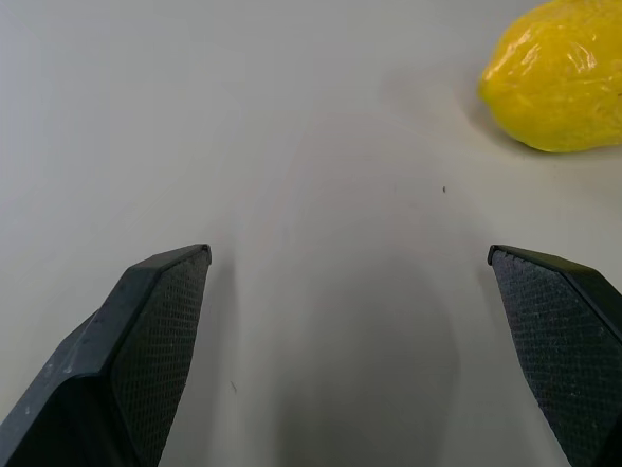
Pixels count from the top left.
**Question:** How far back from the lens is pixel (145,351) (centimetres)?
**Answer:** 6.6 cm

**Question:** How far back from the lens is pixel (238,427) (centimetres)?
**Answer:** 9.3 cm

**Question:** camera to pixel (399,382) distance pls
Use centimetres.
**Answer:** 9.8 cm

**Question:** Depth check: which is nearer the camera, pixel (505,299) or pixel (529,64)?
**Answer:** Pixel (505,299)

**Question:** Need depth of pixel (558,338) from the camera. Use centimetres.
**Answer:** 7.3 cm

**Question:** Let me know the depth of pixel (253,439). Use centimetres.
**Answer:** 9.1 cm

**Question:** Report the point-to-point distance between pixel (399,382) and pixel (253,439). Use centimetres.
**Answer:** 3.6 cm

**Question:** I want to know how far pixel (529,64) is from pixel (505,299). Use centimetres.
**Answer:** 8.6 cm

